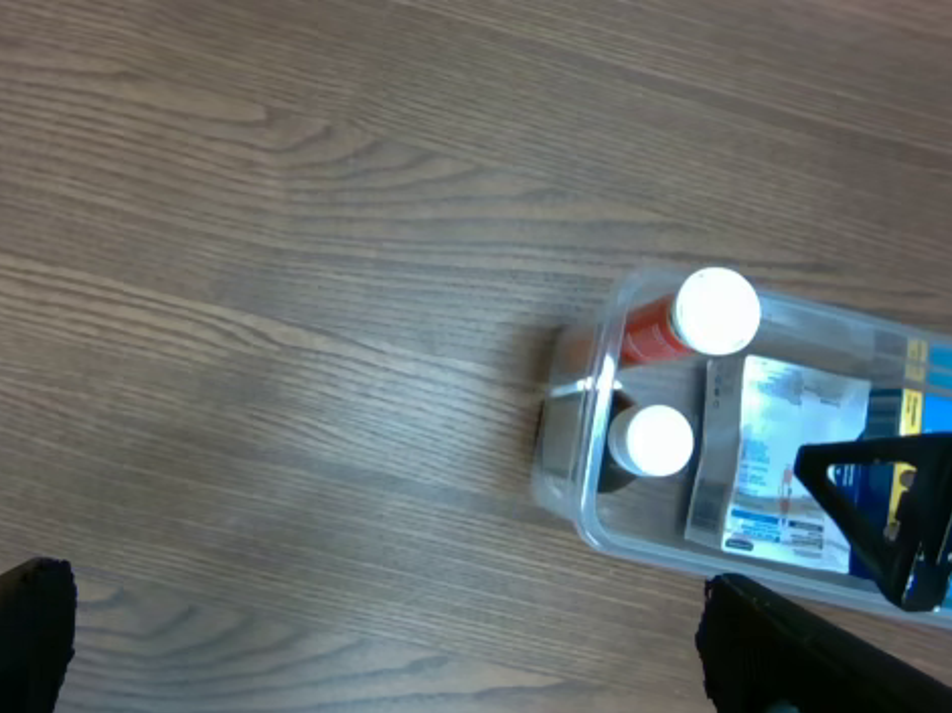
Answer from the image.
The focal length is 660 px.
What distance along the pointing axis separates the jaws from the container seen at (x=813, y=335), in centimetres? 23.5 centimetres
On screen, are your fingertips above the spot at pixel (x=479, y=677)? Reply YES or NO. YES
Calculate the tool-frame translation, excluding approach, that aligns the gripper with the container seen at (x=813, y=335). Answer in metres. 0.218 metres right; 0.060 metres down
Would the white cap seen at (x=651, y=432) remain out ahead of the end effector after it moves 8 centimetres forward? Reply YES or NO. YES
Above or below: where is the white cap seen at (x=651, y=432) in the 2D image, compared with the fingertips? Above
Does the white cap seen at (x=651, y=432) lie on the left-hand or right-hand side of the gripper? Right
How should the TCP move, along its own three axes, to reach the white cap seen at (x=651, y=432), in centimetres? 11.1 centimetres right; 7.3 centimetres down; 16.3 centimetres forward
